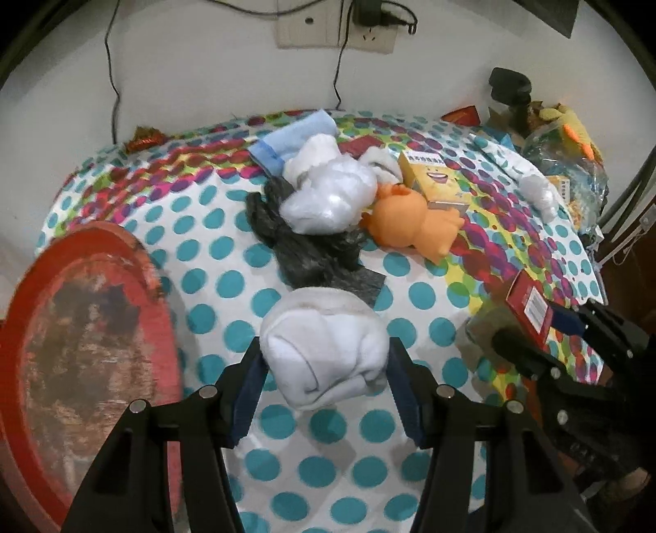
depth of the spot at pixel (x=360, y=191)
Around 162 millimetres.
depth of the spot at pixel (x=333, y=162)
Around 166 millimetres.
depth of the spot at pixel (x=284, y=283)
Around 195 millimetres.
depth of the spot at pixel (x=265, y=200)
Around 193 millimetres.
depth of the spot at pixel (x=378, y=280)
Around 194 millimetres.
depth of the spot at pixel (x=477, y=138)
Around 315 millimetres.
